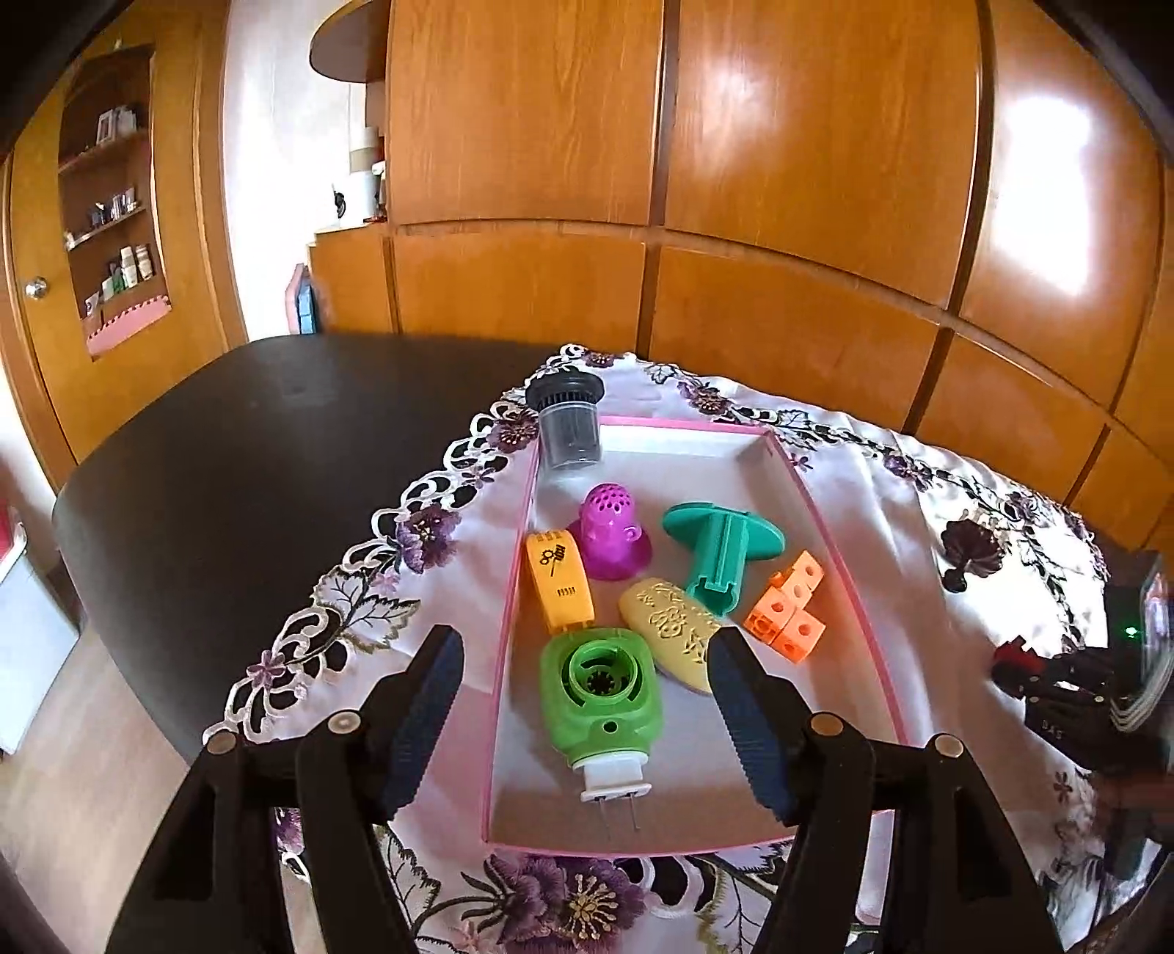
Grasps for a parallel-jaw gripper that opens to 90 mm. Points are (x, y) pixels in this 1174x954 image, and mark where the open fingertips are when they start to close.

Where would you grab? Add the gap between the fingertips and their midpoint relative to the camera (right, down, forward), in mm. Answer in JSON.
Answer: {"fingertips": [[521, 736], [677, 709]], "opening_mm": 72, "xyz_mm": [8, 94, 186]}

